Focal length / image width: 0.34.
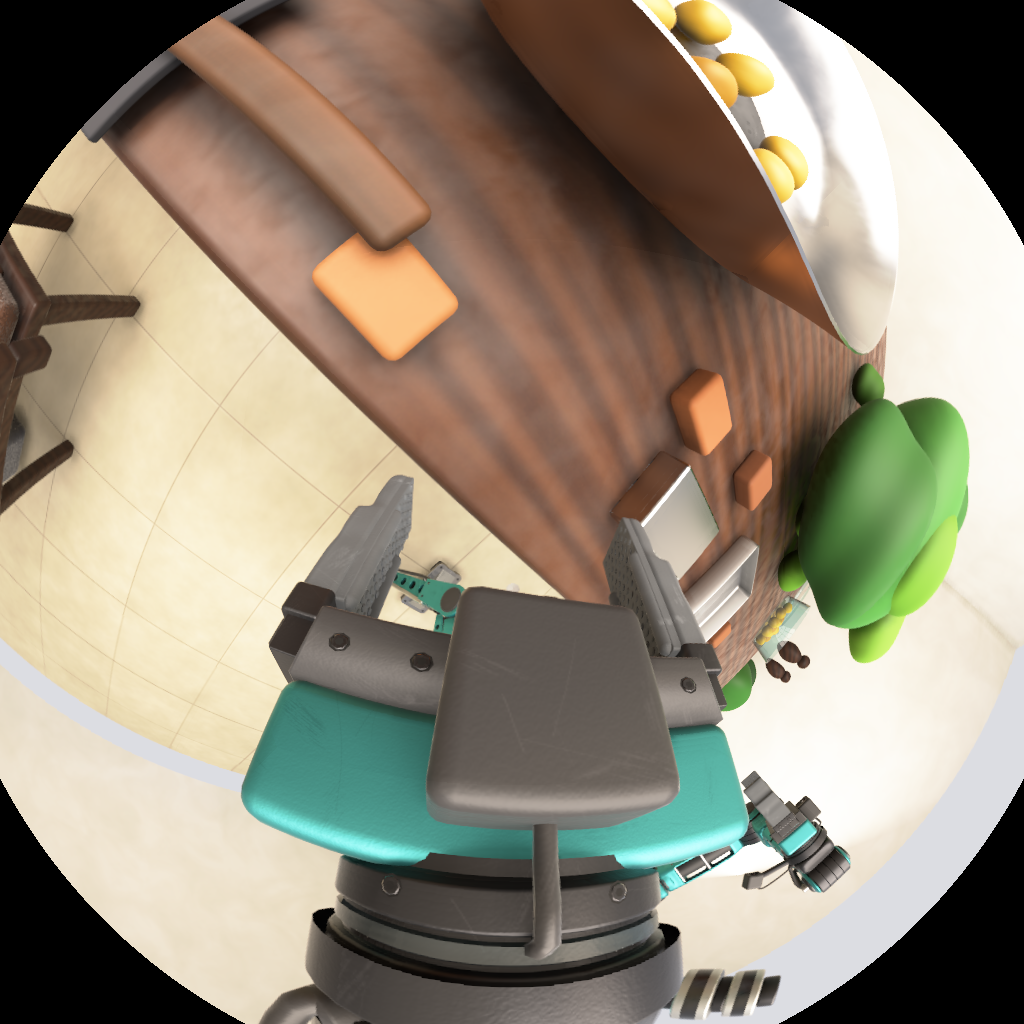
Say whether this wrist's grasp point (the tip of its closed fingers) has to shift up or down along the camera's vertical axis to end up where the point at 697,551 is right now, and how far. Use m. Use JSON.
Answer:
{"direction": "down", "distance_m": 0.034}

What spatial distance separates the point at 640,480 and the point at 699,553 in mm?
116

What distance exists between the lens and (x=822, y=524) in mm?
320

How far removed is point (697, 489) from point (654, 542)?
0.057 metres

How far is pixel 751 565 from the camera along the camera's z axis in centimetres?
43.9

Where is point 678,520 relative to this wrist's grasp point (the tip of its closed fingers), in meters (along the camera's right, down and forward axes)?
(0.135, 0.002, 0.104)

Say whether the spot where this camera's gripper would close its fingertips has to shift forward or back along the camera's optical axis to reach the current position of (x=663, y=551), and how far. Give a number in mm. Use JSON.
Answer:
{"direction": "forward", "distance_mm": 116}

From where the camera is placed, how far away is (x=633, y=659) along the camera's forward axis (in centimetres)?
4.7

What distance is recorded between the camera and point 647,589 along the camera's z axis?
114mm

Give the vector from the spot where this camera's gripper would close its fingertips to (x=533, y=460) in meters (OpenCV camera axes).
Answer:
(0.012, -0.038, 0.061)

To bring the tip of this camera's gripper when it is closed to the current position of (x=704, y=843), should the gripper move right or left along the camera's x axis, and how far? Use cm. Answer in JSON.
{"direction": "right", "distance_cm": 3.3}

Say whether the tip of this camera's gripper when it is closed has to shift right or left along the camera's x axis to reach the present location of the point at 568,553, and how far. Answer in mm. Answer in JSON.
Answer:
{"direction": "right", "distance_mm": 44}

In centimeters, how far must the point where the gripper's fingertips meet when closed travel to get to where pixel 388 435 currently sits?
8.5

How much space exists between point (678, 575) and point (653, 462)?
0.123m

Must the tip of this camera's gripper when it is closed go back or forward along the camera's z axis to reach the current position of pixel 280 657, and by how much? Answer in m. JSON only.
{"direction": "back", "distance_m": 0.092}

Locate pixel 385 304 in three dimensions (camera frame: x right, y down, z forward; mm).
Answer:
(-52, -85, 118)

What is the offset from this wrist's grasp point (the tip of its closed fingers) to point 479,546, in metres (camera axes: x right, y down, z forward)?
(-0.113, 0.114, 1.035)

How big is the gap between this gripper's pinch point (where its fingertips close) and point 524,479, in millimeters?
71

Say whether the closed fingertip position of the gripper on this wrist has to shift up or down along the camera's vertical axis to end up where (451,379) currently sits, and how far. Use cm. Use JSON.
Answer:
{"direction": "up", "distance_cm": 7.5}

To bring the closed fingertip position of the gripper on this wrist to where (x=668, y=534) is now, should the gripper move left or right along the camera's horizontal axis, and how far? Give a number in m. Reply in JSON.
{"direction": "right", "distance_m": 0.127}
